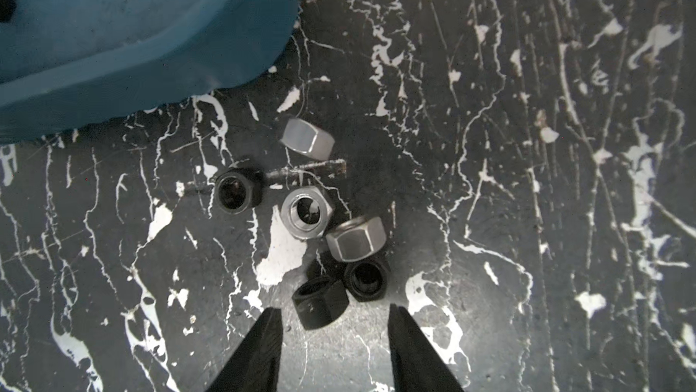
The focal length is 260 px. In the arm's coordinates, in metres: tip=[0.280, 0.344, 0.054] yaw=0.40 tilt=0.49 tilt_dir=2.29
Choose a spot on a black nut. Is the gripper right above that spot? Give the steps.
Black nut: at (319, 297)
Spot straight below the gripper: (346, 291)
Offset right in the picture ≈ -0.011 m
Offset up in the picture ≈ 0.000 m
Picture right, in the arm's axes = (cos(yaw), sin(yaw)) = (cos(0.40), sin(0.40)) = (0.921, 0.389)
Picture up, in the arm's axes = (-sin(yaw), cos(yaw)) = (-0.389, 0.921)
Move = offset right × picture right + offset up × picture up = -0.011 × (0.921, 0.389) + 0.000 × (-0.389, 0.921) = (-0.010, -0.004) m
Goal = tip + move = (0.280, 0.344) + (-0.010, -0.004) = (0.270, 0.340) m
Distance to move = √((-0.010)² + (-0.004)²) = 0.011 m
Lined up (within 0.02 m)? 0.011 < 0.02, so yes
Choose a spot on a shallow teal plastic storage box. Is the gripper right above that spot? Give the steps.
Shallow teal plastic storage box: at (143, 24)
Spot straight below the gripper: (346, 291)
Offset right in the picture ≈ -0.116 m
Offset up in the picture ≈ 0.128 m
Picture right, in the arm's axes = (cos(yaw), sin(yaw)) = (cos(0.40), sin(0.40)) = (0.921, 0.389)
Picture up, in the arm's axes = (-sin(yaw), cos(yaw)) = (-0.389, 0.921)
Move = offset right × picture right + offset up × picture up = -0.116 × (0.921, 0.389) + 0.128 × (-0.389, 0.921) = (-0.157, 0.073) m
Goal = tip + move = (0.280, 0.344) + (-0.157, 0.073) = (0.123, 0.417) m
Distance to move = √((-0.157)² + 0.073²) = 0.173 m
Lined up (within 0.02 m)? 0.173 ≥ 0.02, so no
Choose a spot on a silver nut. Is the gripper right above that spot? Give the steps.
Silver nut: at (309, 140)
Spot straight below the gripper: (346, 291)
Offset right in the picture ≈ -0.015 m
Offset up in the picture ≈ 0.064 m
Picture right, in the arm's axes = (cos(yaw), sin(yaw)) = (cos(0.40), sin(0.40)) = (0.921, 0.389)
Picture up, in the arm's axes = (-sin(yaw), cos(yaw)) = (-0.389, 0.921)
Move = offset right × picture right + offset up × picture up = -0.015 × (0.921, 0.389) + 0.064 × (-0.389, 0.921) = (-0.039, 0.053) m
Goal = tip + move = (0.280, 0.344) + (-0.039, 0.053) = (0.241, 0.397) m
Distance to move = √((-0.039)² + 0.053²) = 0.066 m
Lined up (within 0.02 m)? 0.066 ≥ 0.02, so no
